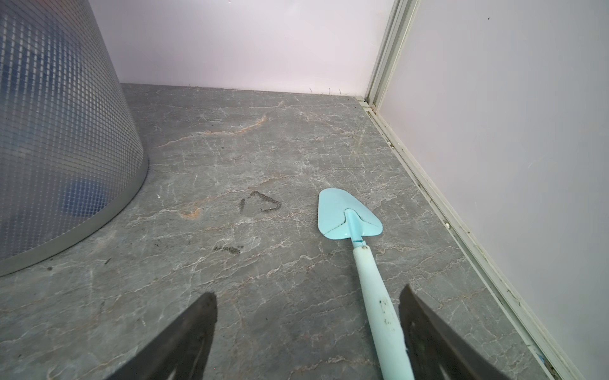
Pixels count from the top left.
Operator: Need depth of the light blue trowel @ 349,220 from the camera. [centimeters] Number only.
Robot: 22.9
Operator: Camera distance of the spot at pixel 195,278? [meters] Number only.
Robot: 0.194
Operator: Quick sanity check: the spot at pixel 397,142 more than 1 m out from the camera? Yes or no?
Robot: No
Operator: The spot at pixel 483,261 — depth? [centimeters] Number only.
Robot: 27.8
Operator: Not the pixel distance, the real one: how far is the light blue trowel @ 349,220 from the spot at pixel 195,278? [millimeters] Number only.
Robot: 157
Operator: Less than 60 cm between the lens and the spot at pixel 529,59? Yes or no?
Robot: Yes
